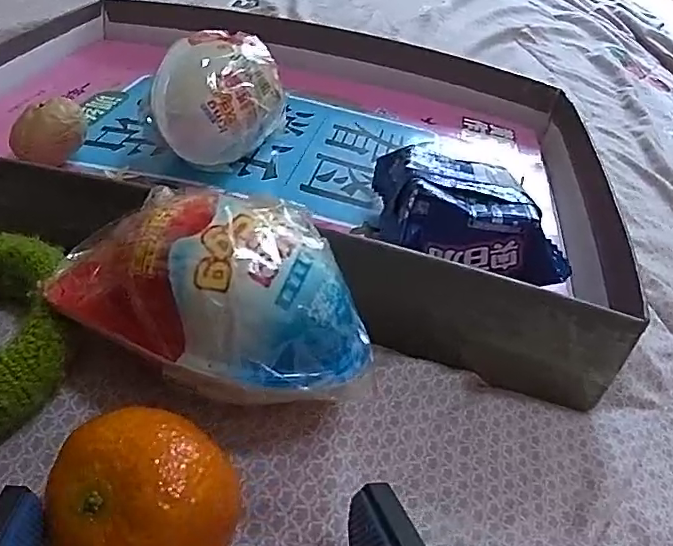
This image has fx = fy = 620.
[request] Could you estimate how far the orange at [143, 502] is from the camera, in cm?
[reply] Somewhere near 10.1 cm.
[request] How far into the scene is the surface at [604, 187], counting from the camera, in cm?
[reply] I'd estimate 24.6 cm.
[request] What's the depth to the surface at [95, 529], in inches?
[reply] It's 3.9 in away.
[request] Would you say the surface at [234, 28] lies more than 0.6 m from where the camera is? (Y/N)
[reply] N
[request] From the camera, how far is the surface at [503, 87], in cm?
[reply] I'd estimate 35.2 cm.
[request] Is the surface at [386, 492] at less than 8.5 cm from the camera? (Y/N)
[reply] N
